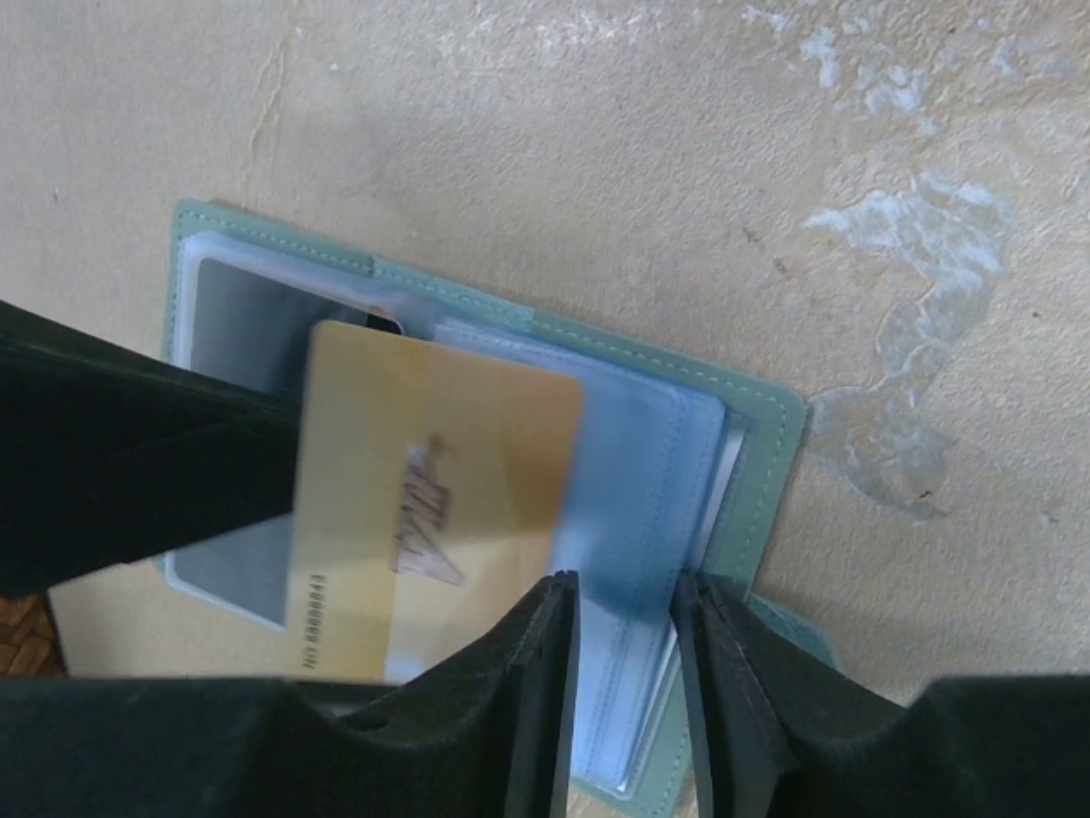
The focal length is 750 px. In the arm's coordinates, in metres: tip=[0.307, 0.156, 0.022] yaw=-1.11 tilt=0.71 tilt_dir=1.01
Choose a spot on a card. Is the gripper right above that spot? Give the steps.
Card: pixel (435, 425)
Spot straight below the gripper: (647, 592)
Offset right in the image ≈ -0.039 m
Offset up in the image ≈ 0.035 m
Image right, in the arm's axes = (cos(yaw), sin(yaw)) = (cos(-1.11), sin(-1.11)) = (0.445, -0.896)
Image up, in the arm's axes = (-sin(yaw), cos(yaw)) = (0.896, 0.445)
Move = offset right × image right + offset up × image up = -0.039 × (0.445, -0.896) + 0.035 × (0.896, 0.445) = (0.014, 0.051) m
New position = tip + move = (0.307, 0.156) + (0.014, 0.051) = (0.321, 0.207) m
Distance to move = √(0.014² + 0.051²) = 0.053 m
Lined up (within 0.02 m)? 0.053 ≥ 0.02, so no
